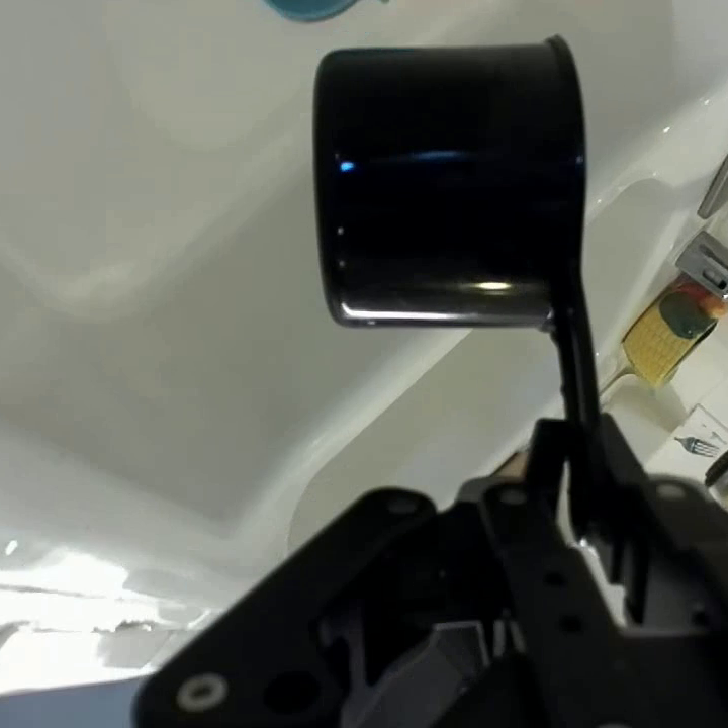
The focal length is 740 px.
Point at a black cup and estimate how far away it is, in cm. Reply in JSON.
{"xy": [450, 150], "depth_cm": 14.6}
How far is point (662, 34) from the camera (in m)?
0.49
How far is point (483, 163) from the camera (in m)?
0.15
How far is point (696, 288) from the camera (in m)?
0.77
